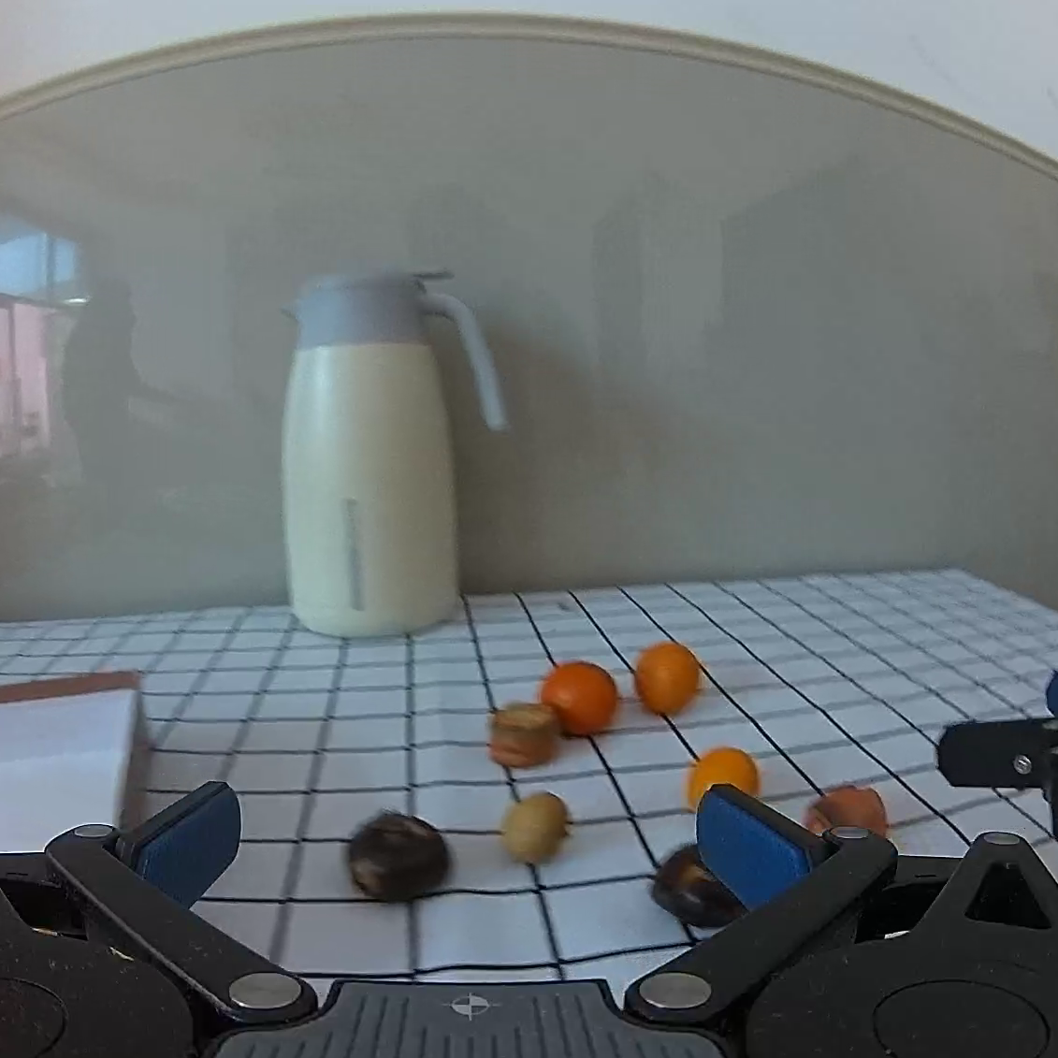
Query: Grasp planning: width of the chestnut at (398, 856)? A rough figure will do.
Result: 0.04 m.
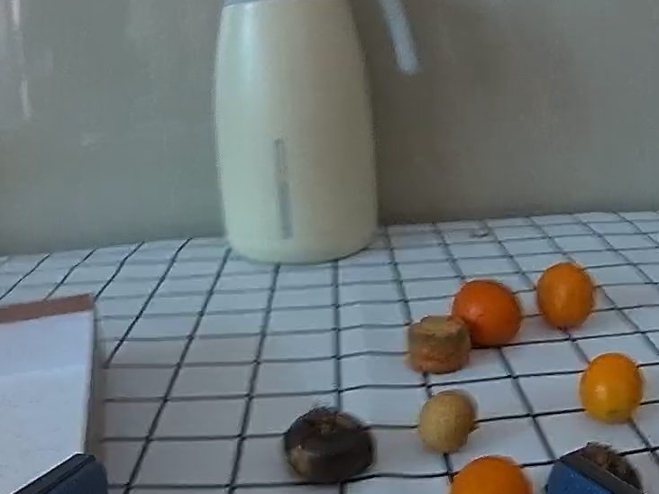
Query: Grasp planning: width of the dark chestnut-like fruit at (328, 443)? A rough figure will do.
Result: 0.04 m.
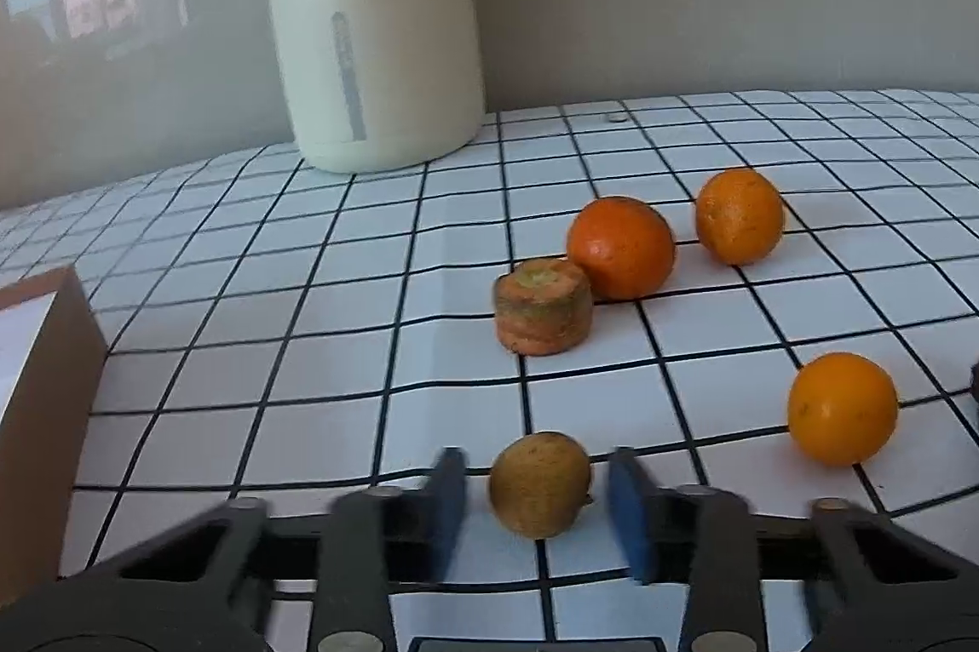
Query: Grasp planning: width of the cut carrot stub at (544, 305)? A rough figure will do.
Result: 0.04 m.
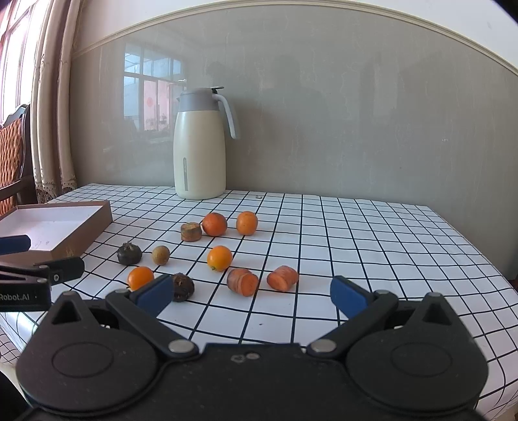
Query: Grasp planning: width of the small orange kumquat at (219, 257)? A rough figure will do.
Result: 0.03 m.
